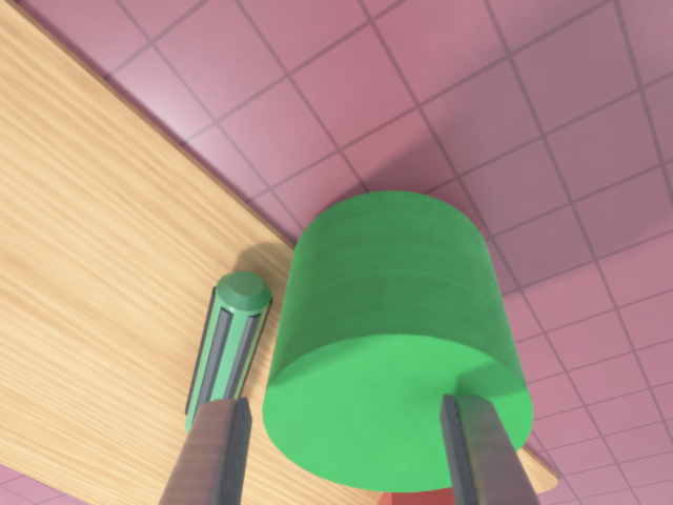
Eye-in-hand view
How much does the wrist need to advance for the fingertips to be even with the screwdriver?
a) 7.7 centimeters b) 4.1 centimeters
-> b)
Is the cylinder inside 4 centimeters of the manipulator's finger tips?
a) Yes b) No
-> a)
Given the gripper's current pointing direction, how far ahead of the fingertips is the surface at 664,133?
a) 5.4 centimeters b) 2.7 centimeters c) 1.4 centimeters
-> a)
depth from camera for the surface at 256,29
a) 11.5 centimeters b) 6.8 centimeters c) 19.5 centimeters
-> a)
